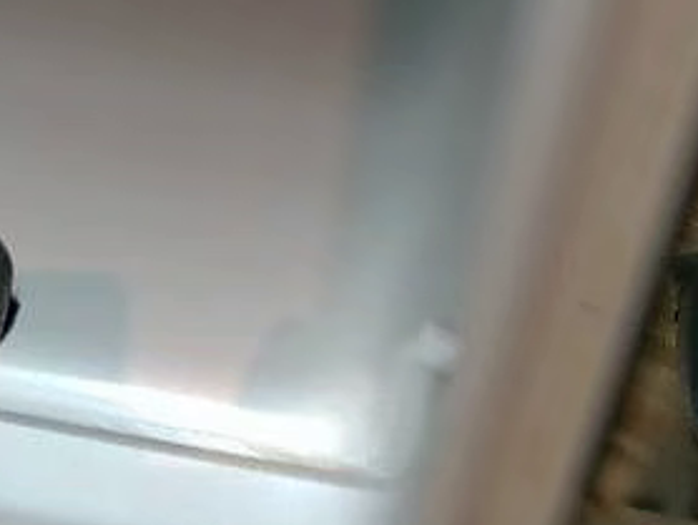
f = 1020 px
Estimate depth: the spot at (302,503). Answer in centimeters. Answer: 25.7
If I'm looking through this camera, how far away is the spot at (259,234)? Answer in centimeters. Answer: 26.2
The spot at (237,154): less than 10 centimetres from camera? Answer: no
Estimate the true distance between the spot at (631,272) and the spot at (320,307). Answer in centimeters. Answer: 8.6
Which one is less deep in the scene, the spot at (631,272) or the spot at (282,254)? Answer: spot at (631,272)
